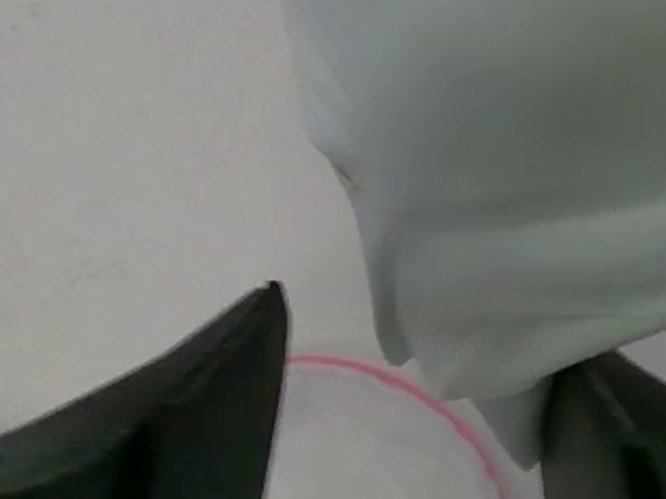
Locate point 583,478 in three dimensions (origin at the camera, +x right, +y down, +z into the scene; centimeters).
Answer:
(2.9, 2.7, 9.5)

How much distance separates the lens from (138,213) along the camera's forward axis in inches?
17.07

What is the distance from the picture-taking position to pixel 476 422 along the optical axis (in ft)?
1.280

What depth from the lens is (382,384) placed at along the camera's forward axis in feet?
1.304

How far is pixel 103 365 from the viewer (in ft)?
1.302

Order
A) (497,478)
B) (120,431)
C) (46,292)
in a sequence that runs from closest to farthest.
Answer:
1. (120,431)
2. (497,478)
3. (46,292)

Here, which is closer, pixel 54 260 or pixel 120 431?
pixel 120 431

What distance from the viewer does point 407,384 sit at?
39.8 cm

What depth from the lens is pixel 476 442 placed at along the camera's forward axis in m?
0.387

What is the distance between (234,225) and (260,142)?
0.171 ft

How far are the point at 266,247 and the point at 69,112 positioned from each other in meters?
0.131

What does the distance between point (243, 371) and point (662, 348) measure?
0.344m

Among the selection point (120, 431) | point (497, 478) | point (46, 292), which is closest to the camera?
point (120, 431)

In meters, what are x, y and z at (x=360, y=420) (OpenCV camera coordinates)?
(0.014, 0.078, 0.389)

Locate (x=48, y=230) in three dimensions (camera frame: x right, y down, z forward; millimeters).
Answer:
(-137, -10, 427)

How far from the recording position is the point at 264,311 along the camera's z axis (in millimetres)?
135

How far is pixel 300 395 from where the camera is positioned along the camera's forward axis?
1.293ft

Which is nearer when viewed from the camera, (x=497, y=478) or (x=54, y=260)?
(x=497, y=478)

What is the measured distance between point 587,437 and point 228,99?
0.398 m

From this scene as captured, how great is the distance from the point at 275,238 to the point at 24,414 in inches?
5.41

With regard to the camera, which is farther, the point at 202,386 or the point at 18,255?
the point at 18,255

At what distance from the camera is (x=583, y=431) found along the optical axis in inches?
3.80
